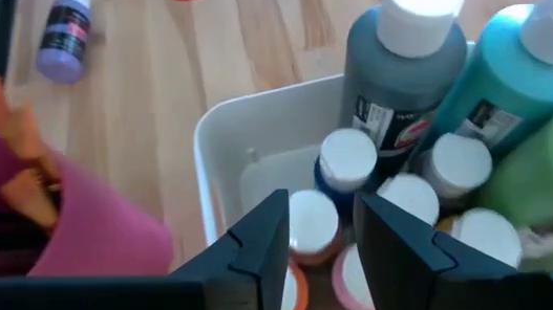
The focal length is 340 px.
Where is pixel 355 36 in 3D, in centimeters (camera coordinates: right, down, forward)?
(3.4, -5.1, 14.3)

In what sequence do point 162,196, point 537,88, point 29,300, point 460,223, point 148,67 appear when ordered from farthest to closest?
point 148,67 → point 162,196 → point 460,223 → point 537,88 → point 29,300

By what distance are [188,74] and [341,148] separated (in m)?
0.204

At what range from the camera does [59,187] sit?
0.146m

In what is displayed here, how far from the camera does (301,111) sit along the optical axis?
0.226 m

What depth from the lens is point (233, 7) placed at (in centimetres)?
34.6

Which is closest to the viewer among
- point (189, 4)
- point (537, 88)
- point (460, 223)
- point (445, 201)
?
point (537, 88)

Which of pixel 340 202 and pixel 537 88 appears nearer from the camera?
pixel 537 88

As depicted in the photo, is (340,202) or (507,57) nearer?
(507,57)

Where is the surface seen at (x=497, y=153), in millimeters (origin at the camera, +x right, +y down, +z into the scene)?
(108, -1, 160)

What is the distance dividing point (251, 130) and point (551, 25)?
0.543 feet

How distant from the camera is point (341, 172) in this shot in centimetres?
15.9

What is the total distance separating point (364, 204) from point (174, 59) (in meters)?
0.283

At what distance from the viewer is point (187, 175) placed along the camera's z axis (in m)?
0.280

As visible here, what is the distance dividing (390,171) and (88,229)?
0.161 meters

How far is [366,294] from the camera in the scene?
13.8cm

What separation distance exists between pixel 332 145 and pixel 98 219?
11.4 cm

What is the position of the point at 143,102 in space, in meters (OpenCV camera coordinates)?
(-0.119, -0.048, 0.313)

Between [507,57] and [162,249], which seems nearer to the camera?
[507,57]

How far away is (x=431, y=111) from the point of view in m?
0.149

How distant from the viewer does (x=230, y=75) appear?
31.3 cm

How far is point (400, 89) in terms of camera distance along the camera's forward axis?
13.4cm

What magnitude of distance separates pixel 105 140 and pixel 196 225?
0.377 feet
